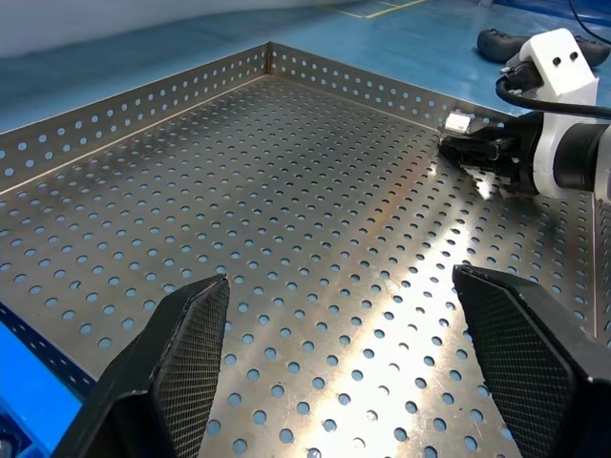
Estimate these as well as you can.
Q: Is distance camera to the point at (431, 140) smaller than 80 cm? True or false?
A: true
